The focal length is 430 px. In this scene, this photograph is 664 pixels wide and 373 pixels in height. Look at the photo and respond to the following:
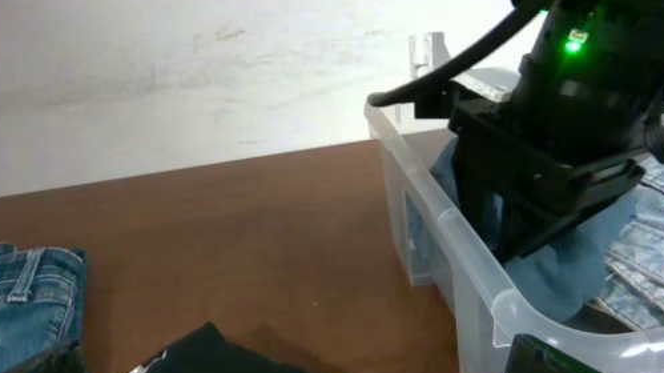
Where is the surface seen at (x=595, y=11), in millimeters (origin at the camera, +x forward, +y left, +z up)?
(181, -104, 69)

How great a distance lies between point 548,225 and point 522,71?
74 millimetres

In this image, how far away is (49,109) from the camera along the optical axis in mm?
567

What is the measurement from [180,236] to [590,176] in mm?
389

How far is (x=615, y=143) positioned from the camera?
199 mm

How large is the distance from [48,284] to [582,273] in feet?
1.289

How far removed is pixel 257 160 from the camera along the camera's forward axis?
0.618 meters

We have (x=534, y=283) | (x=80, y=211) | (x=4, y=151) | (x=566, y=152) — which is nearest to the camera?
(x=566, y=152)

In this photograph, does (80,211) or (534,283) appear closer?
(534,283)

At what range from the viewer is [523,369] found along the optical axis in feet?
0.293

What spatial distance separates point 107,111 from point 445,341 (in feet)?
1.713

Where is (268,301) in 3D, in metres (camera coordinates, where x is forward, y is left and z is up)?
(0.356, 0.054, -0.097)

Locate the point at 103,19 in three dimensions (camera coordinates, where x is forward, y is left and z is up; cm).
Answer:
(53.1, 28.8, 21.0)

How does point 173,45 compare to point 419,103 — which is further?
point 173,45

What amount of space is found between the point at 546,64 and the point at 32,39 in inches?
23.43

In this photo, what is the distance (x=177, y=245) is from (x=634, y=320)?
392 millimetres

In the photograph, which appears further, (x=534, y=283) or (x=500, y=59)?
(x=500, y=59)

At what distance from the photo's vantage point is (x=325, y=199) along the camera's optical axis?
19.65 inches

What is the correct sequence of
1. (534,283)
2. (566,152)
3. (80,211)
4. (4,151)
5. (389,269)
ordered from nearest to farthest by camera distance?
(566,152), (534,283), (389,269), (80,211), (4,151)

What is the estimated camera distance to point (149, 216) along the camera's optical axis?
0.507 m

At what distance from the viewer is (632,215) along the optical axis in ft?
1.078

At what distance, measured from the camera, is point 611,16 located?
17.9 cm

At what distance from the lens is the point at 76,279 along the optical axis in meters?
0.362
